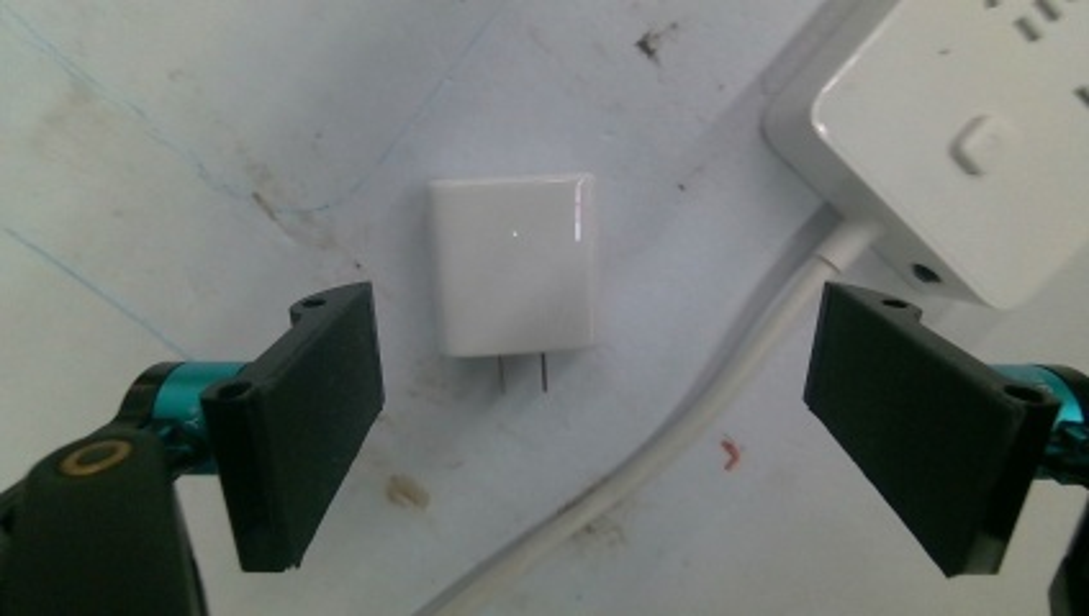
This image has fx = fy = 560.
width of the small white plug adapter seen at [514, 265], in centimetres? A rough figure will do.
About 4 cm.
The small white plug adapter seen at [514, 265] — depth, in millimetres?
149 mm from the camera.
